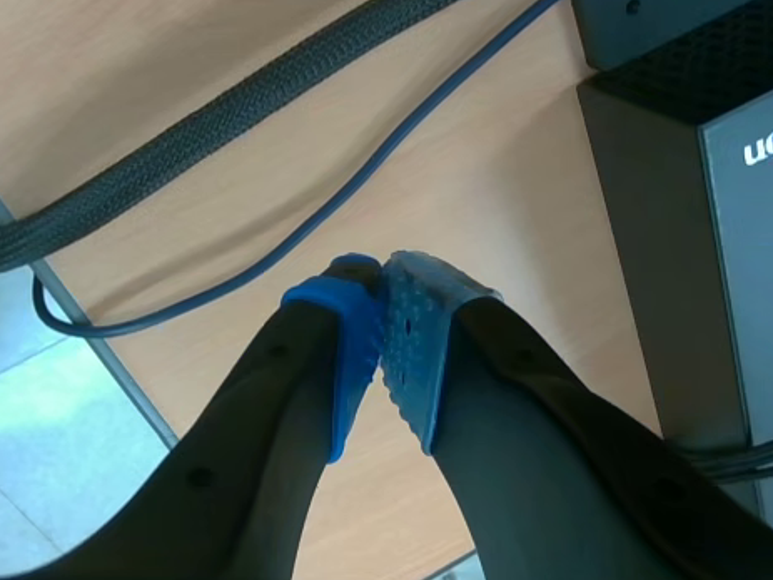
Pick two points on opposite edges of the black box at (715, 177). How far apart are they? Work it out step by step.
Real size ≈ 18.9 cm
Edges: (715, 22), (715, 447)
Size in the image = 447 - 22 = 425 px
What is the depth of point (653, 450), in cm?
7.2
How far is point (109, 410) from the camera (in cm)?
114.3
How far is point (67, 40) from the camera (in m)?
0.235
